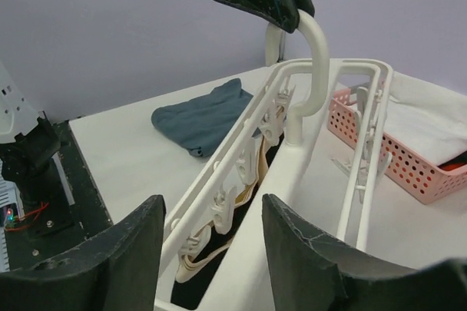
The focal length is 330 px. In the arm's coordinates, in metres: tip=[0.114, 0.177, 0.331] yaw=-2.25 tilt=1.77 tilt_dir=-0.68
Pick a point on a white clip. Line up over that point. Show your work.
White clip: at (223, 205)
Spot straight below the gripper: (214, 288)
Offset right in the picture ~ 0.007 m
Offset up in the picture ~ 0.090 m
Picture right, in the arm's axes = (cos(yaw), sin(yaw)) = (cos(-2.25), sin(-2.25)) = (-0.628, -0.778)
Picture up, in the arm's axes = (-sin(yaw), cos(yaw)) = (0.778, -0.628)
Move = offset right * picture right + offset up * picture up = 0.007 * (-0.628, -0.778) + 0.090 * (0.778, -0.628) = (0.066, -0.062) m
Target = tip + move = (0.114, 0.177) + (0.066, -0.062) = (0.180, 0.115) m
Length of the move = sqrt(0.066**2 + (-0.062)**2) = 0.091 m
Lined up before the move (within 0.02 m)? 0.091 >= 0.02, so no
